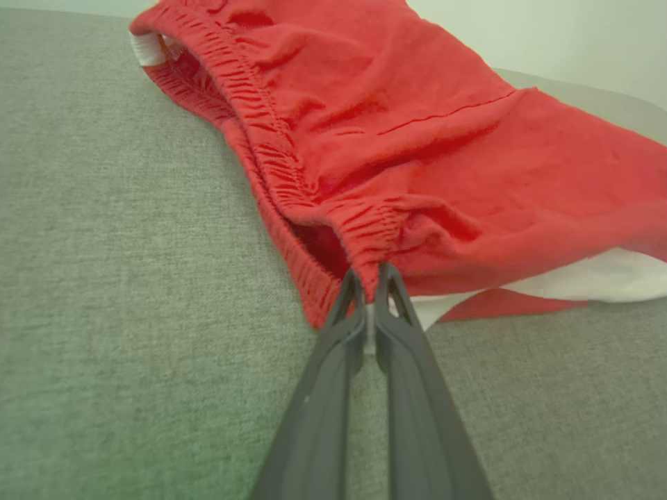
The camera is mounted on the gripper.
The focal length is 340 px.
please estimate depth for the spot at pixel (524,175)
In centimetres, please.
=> 19.5 cm.
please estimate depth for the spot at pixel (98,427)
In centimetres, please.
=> 9.6 cm.
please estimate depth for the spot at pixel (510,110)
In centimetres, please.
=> 21.5 cm.
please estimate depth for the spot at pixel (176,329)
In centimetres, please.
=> 11.6 cm.
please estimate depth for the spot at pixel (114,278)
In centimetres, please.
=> 12.3 cm.
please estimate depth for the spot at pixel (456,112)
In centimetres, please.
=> 20.0 cm.
